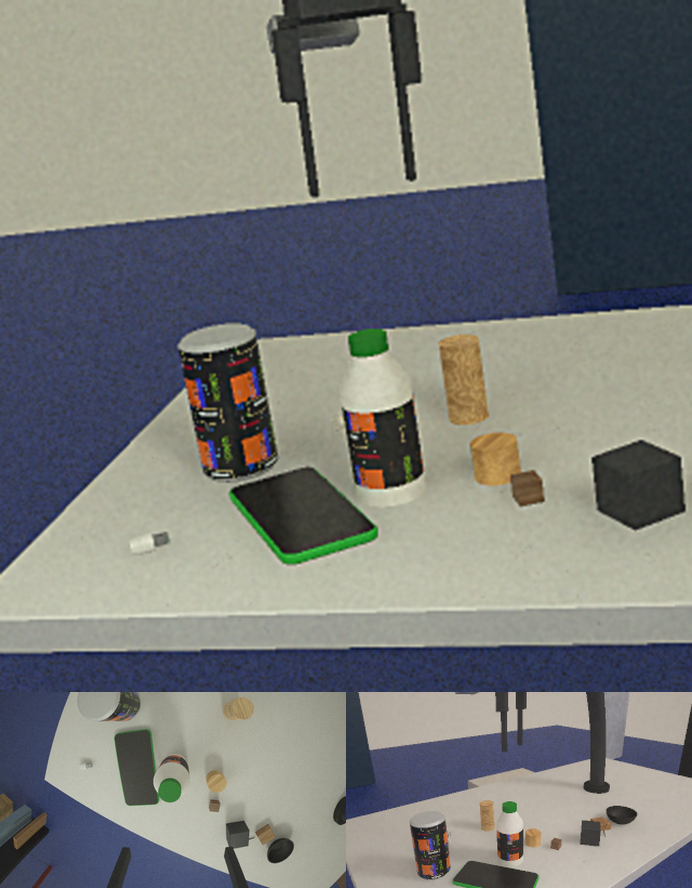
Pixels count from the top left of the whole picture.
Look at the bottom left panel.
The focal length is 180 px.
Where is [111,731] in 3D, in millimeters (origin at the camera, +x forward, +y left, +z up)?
(329, 125, 117)

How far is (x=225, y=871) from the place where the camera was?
447mm

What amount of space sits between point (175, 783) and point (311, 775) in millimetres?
349

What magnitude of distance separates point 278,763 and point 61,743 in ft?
1.591

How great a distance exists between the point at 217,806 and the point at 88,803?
0.296m

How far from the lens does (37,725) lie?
94.0 centimetres

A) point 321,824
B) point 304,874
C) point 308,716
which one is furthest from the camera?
point 304,874

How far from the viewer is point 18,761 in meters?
1.045

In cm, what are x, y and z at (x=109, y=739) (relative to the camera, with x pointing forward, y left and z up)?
(33.6, 12.9, 10.2)

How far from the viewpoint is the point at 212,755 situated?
33.6cm

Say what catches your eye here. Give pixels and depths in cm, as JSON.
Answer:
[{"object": "bottle", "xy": [172, 778], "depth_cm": 23.4}, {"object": "plug", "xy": [85, 765], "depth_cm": 34.6}, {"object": "cylinder", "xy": [216, 781], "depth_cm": 32.4}, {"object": "phone", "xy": [136, 767], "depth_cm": 34.5}, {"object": "cube", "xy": [214, 805], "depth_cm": 35.4}, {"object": "can", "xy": [108, 706], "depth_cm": 20.0}]

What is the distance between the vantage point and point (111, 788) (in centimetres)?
37.4

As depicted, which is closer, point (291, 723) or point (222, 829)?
point (291, 723)

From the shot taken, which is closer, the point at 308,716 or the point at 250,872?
the point at 308,716

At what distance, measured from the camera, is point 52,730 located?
0.953 meters

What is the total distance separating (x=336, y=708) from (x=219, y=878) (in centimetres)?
141.2

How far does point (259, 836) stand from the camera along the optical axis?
1.235 feet

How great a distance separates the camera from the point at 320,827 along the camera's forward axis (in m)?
0.384
